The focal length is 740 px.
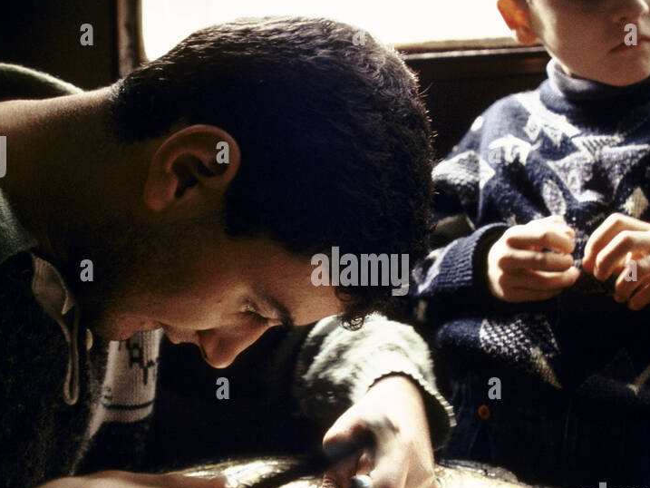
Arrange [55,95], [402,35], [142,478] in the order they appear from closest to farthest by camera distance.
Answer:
[142,478], [55,95], [402,35]

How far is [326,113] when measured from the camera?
747 millimetres

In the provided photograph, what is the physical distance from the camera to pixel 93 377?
969 millimetres

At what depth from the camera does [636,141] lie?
1.02 metres

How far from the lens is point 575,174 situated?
3.44 ft

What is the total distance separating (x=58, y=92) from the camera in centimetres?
96

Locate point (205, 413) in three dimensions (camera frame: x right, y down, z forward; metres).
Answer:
(-0.22, 0.31, 1.34)

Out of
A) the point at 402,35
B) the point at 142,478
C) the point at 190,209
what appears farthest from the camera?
the point at 402,35

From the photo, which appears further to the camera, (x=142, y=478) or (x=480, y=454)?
(x=480, y=454)

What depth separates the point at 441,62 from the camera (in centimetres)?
129

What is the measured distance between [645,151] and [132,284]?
685mm

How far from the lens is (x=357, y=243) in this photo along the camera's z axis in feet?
2.48

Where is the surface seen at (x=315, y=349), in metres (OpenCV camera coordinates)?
(-0.02, 0.16, 1.12)

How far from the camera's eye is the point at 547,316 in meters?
1.01

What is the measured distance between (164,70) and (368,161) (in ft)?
0.78

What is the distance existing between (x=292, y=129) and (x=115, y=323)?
1.00 ft

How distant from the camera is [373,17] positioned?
108 centimetres

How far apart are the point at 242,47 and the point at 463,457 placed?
678 millimetres

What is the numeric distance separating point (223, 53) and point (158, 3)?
593 millimetres

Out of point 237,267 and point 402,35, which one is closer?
point 237,267

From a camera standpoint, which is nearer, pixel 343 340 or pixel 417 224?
pixel 417 224

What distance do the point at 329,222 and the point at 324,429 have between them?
40 cm

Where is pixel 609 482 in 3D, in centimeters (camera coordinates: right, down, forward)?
(39, 33, 98)
